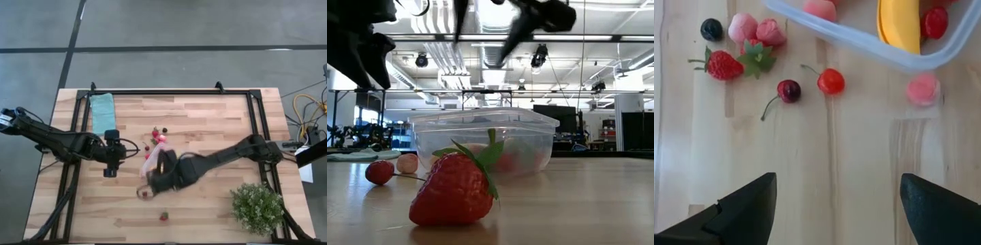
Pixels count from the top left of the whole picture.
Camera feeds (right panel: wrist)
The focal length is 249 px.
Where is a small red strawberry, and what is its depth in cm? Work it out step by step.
Location: (722, 65)
Edges: (711, 75), (722, 51)
Apparent span = sqrt((722 - 711)**2 + (75 - 51)**2) = 26 px
True span ~ 2.8 cm
Depth = focal length * true span / apparent span = 249 * 2.8 / 26 = 26.8 cm
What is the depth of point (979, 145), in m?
0.207
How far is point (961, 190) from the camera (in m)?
0.207
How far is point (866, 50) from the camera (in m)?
0.241
